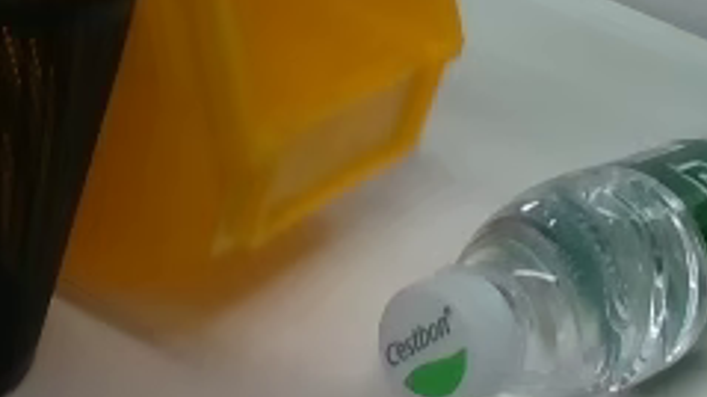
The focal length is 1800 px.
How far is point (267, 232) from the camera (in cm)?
46.3
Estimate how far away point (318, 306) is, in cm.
49.8
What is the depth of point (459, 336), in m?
0.426
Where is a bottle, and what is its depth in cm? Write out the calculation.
Location: (593, 282)
Edge pixels: (544, 182), (643, 381)
Span in the image = √((643 - 544)² + (381 - 182)²) = 222 px
Actual span ≈ 5.8 cm
Distance = focal length · actual span / span in the image = 1800 · 5.8 / 222 = 47.0 cm
